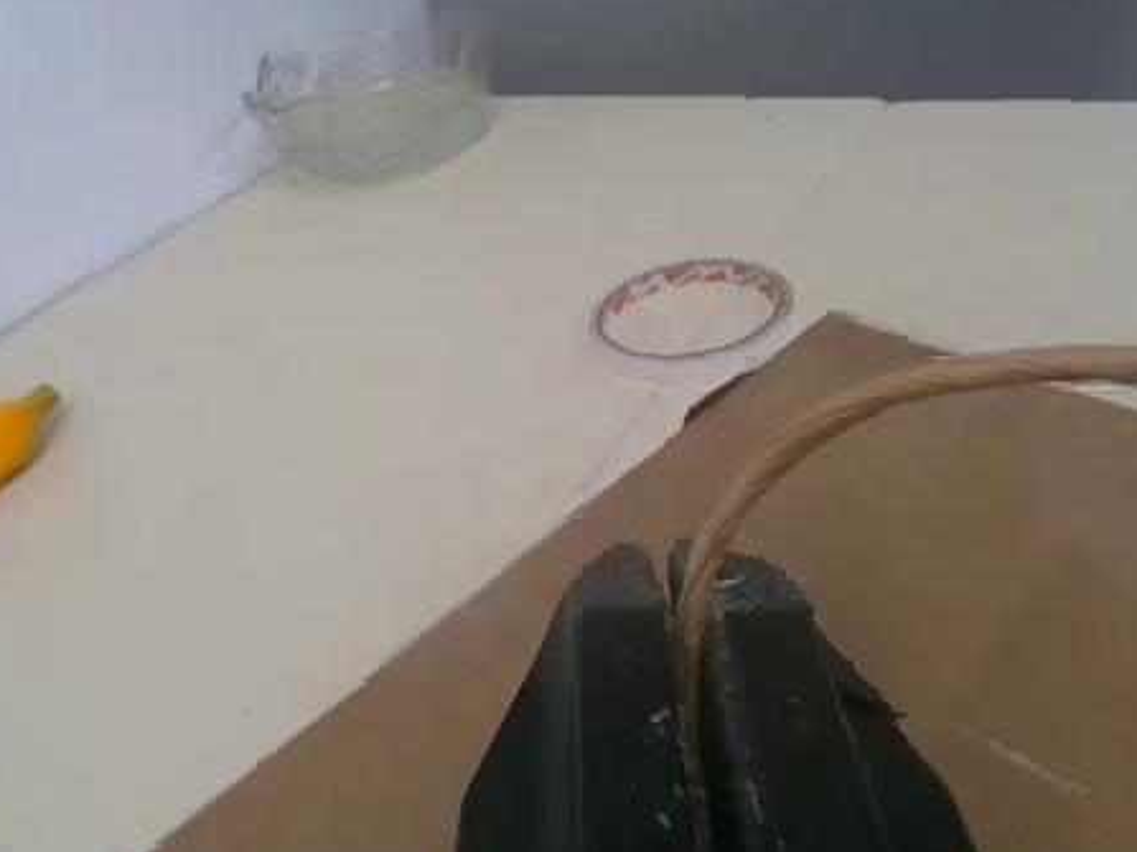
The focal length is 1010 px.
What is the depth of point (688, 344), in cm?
43.7
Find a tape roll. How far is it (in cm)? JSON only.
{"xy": [710, 364], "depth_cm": 41.7}
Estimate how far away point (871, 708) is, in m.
0.070
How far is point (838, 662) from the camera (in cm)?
7.4
